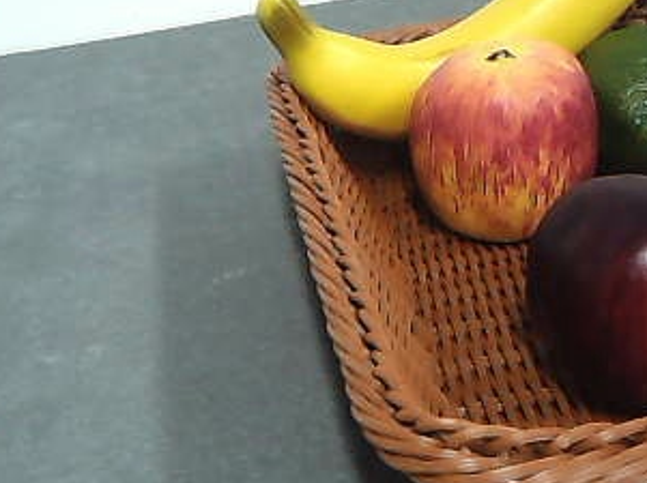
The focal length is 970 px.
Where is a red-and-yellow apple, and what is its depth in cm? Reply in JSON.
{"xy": [501, 116], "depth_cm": 34.3}
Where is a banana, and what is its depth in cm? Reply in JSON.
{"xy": [360, 82], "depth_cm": 39.3}
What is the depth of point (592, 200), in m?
0.287
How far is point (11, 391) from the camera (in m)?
0.358
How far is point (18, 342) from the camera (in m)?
0.385
